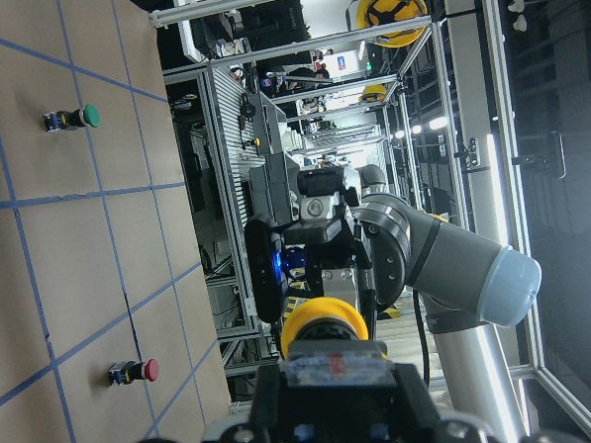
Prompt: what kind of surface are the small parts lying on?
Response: tan surface with a blue grid

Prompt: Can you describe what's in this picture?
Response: A robot arm and metal framing stand beside a tan, blue-gridded surface holding two small cylindrical parts, one with a green end and one with a red end.

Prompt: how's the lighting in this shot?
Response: Indoor, with bright tube lights in the background

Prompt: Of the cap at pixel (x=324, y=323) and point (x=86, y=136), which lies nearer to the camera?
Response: cap at pixel (x=324, y=323)

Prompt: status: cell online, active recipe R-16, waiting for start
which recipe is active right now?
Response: The active recipe is R-16.

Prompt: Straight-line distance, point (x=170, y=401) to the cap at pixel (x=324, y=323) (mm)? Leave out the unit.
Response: 967

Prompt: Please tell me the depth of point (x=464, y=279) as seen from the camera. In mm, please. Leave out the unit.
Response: 422

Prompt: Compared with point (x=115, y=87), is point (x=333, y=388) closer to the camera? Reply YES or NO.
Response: YES

